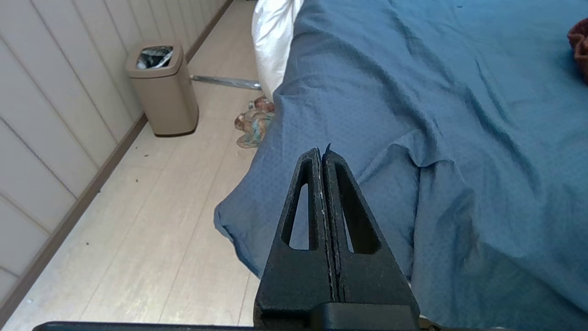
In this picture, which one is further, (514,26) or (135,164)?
(135,164)

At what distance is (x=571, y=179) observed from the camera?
296 millimetres

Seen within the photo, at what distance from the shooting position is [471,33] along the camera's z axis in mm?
473

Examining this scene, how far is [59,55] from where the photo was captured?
0.801m

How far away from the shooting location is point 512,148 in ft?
1.051

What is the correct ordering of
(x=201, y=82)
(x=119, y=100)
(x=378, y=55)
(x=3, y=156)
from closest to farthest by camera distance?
(x=378, y=55) → (x=3, y=156) → (x=119, y=100) → (x=201, y=82)

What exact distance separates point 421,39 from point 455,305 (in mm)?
370

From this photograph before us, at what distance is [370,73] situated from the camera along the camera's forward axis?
1.257ft

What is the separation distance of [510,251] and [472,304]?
0.064 meters

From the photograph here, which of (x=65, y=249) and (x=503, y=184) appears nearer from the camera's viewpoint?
(x=503, y=184)

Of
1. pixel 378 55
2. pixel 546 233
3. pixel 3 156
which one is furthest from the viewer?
pixel 3 156

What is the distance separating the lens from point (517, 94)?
387mm

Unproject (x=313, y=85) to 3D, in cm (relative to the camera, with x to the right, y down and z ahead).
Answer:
(2.2, -10.0, 35.8)

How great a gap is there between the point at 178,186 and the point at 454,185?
98.0 cm

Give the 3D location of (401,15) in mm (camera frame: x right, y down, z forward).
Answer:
(179, -257, 497)

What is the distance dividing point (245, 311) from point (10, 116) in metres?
0.763

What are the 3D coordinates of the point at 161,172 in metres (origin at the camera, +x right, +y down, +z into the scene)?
(-0.506, 0.016, 1.123)

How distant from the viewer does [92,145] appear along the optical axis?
0.973m

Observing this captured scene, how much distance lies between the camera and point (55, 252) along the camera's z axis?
917mm

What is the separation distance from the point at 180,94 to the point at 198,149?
0.222 m

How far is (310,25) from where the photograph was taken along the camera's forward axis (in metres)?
0.476

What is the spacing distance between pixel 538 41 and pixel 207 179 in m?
0.980

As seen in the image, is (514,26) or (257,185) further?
(514,26)
